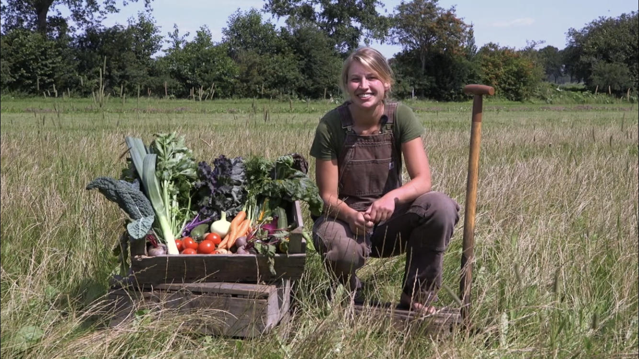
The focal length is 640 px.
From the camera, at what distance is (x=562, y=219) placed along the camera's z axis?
374 cm

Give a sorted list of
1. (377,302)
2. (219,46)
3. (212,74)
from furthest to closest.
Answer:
(219,46), (212,74), (377,302)

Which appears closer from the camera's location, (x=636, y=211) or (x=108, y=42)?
(x=636, y=211)

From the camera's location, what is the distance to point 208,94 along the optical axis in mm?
6324

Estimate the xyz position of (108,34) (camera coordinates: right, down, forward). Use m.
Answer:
(-10.86, -7.46, 32.75)

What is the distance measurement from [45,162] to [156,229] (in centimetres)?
208

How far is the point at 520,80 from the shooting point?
42031 millimetres

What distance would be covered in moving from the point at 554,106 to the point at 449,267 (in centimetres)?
2976

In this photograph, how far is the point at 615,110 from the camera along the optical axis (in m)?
23.3

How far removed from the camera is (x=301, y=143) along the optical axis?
22.2 feet

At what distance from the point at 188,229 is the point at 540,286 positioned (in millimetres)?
1675

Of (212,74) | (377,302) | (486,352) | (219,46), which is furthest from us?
(219,46)

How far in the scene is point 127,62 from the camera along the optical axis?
29906 millimetres

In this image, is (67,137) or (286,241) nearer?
(286,241)

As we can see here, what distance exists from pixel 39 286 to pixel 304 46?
3797 centimetres

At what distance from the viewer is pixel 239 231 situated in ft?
9.57

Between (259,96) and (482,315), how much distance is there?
3769 cm

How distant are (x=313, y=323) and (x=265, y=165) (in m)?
0.95

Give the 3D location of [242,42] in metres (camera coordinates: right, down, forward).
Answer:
(-6.60, -11.66, 54.25)

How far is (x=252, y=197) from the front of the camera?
3189 mm

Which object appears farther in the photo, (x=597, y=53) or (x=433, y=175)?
(x=597, y=53)

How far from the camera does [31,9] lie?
3309 centimetres

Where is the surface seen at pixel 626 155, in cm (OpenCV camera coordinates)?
(288, -22, 597)
